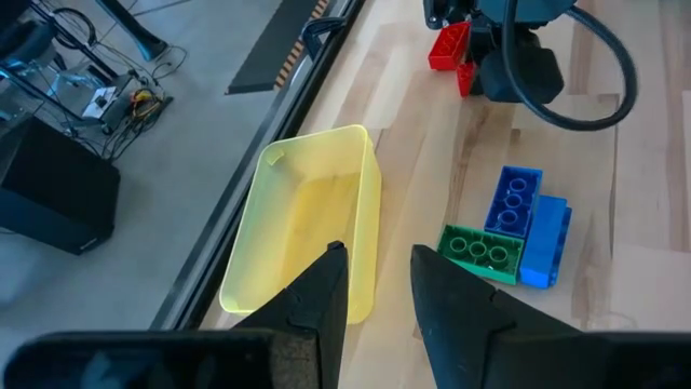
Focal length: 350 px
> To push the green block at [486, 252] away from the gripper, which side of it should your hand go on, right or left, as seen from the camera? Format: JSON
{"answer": "left"}
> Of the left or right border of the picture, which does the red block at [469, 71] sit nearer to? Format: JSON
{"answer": "right"}
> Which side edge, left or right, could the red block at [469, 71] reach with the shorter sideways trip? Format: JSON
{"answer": "right"}
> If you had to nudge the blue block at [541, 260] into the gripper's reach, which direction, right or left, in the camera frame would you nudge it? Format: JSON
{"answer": "left"}
